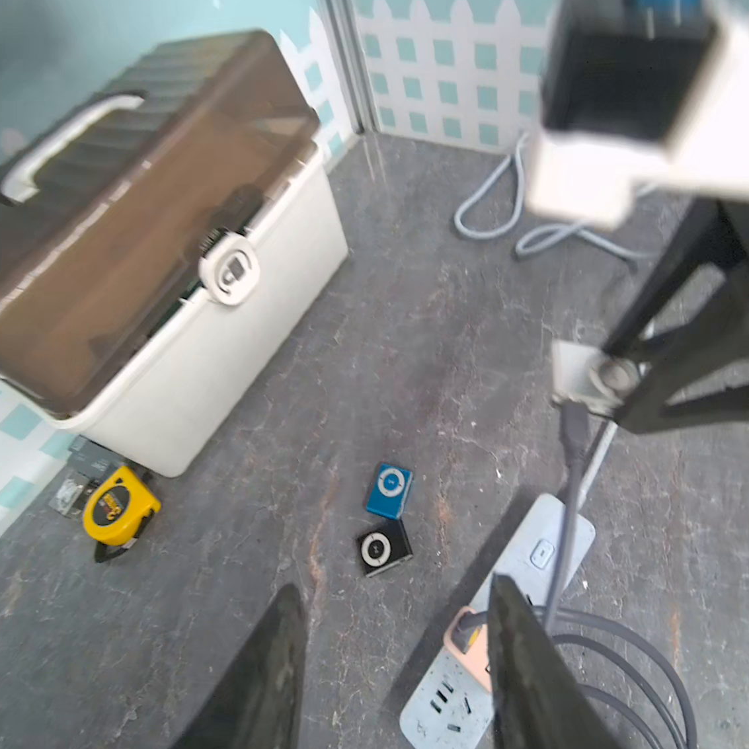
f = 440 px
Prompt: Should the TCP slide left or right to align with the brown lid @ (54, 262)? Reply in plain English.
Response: Left, judging by the image.

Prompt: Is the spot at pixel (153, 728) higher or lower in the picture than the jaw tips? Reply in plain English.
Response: In the picture, the spot at pixel (153, 728) appears lower than the jaw tips.

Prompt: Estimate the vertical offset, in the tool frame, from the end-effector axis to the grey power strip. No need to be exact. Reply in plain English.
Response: Just 9 inches down.

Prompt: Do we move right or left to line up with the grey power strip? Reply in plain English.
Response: Right, I think.

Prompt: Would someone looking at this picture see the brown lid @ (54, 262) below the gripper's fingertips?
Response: No.

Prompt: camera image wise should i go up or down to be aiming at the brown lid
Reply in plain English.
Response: Move up in the image.

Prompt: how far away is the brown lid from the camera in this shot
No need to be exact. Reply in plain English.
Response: That's 11 inches.

